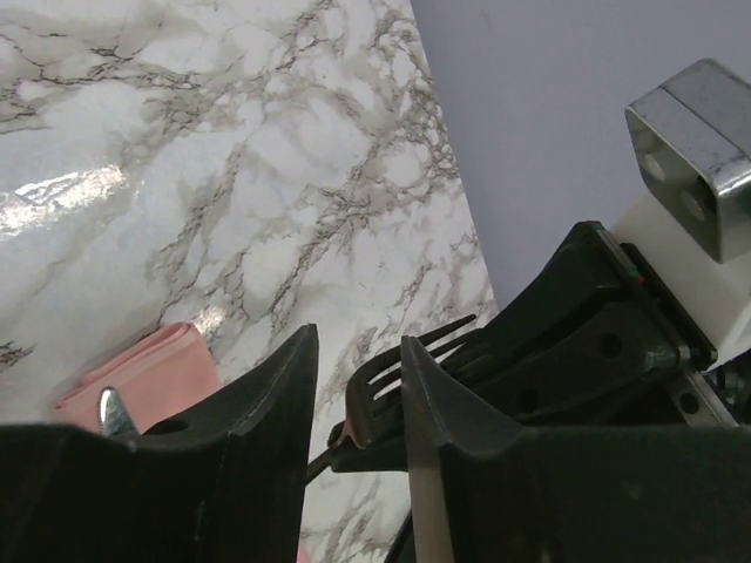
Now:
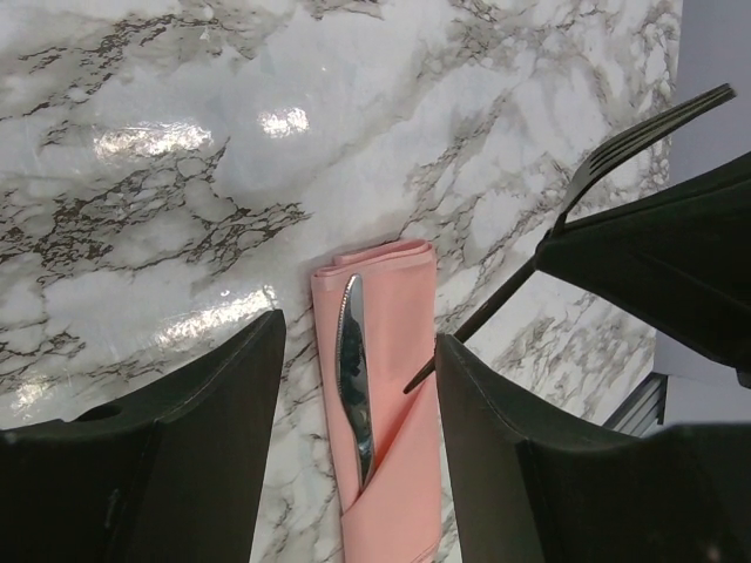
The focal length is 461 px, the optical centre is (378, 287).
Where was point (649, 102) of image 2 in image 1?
[409, 102]
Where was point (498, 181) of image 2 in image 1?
[260, 230]
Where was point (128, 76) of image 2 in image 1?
out of view
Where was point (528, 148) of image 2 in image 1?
[285, 188]
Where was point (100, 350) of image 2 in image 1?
out of view
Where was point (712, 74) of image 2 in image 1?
[459, 62]
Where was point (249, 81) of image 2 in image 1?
out of view
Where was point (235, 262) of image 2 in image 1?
out of view
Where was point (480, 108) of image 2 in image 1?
[212, 172]
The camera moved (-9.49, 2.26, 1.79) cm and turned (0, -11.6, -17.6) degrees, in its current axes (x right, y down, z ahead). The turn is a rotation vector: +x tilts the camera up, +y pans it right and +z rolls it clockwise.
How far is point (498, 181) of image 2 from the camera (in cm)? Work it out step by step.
Match in image 1: (260, 230)
Lens distortion: small
Corrected for the turn = (260, 230) rotated by (0, 11.6, 17.6) degrees = (376, 213)
Parallax in x = 376 - 498 = -122 px
Pixels from centre = 376 - 378 = -2 px
Depth = (focal length * move right - pixels from centre * move ahead) / parallax = (461 * (-9.49) - (-2) * 1.79) / (-122) = (-4374.89 - (-3.58)) / (-122) = -4371.31 / (-122) = 35.8 cm
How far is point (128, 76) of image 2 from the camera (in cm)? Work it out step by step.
Match in image 1: out of view, so can't triangulate
Depth by eye ~ 18.5 cm
